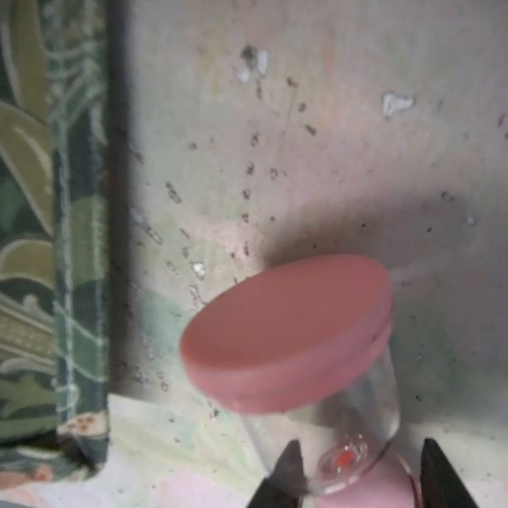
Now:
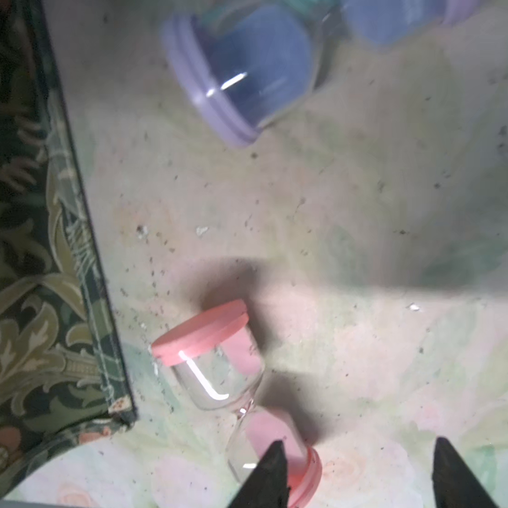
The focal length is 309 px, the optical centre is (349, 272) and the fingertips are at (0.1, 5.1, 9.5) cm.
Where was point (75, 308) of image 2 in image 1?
[33, 199]
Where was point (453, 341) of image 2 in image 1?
out of view
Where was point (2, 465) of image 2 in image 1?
out of view
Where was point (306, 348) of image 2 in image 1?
[491, 379]
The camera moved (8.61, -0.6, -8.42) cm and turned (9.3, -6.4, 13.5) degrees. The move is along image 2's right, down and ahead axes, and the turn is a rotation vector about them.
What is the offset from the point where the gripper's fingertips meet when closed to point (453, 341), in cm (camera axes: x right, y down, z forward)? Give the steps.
In image 1: out of view, so can't triangulate
Depth ≈ 16.3 cm
Right of the camera ≈ 5.5 cm
Down from the camera ≈ 3.4 cm
Offset = (right, down, depth) - fingertips = (5.5, 3.4, 16.3) - (0.1, 5.1, 9.5) = (5.4, -1.7, 6.8) cm
Would the fingertips close on that exact spot? no
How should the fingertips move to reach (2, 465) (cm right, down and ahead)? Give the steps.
In image 1: out of view, so can't triangulate
Depth ≈ 13.9 cm
Right of the camera ≈ -15.7 cm
Down from the camera ≈ 8.1 cm
Offset = (right, down, depth) - fingertips = (-15.7, 8.1, 13.9) - (0.1, 5.1, 9.5) = (-15.8, 3.0, 4.4) cm
Would the fingertips close on that exact spot? no
